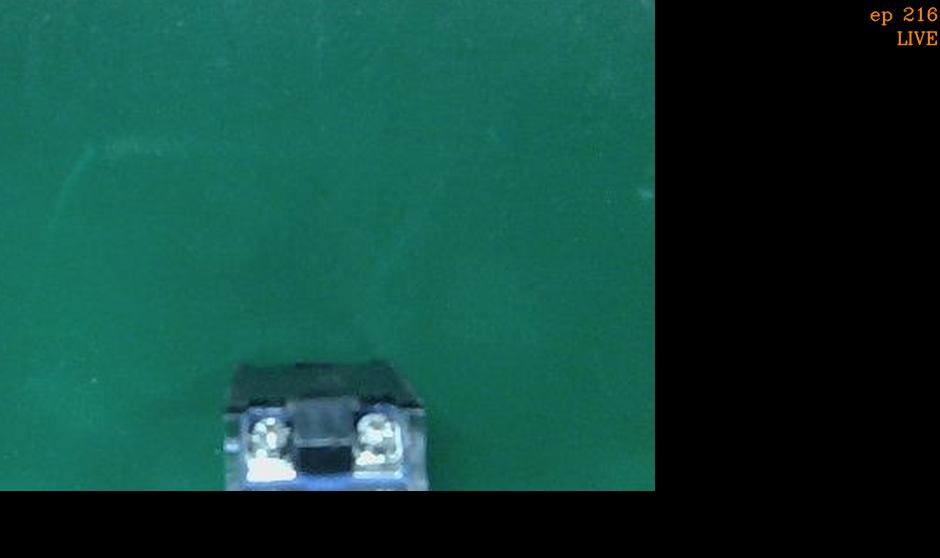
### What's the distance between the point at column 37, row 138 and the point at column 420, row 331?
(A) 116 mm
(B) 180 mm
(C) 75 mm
C

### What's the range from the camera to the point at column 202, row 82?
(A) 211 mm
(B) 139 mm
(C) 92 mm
B

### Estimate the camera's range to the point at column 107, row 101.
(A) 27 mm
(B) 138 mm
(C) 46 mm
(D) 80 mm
B

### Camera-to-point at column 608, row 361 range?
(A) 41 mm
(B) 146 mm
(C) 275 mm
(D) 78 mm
B

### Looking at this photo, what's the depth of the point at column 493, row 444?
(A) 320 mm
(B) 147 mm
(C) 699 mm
B

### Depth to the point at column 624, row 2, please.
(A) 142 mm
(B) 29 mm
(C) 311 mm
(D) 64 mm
A

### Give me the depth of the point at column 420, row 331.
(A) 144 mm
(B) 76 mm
A

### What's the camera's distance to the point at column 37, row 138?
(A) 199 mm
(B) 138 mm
B

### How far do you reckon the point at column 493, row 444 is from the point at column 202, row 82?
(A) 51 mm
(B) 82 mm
B

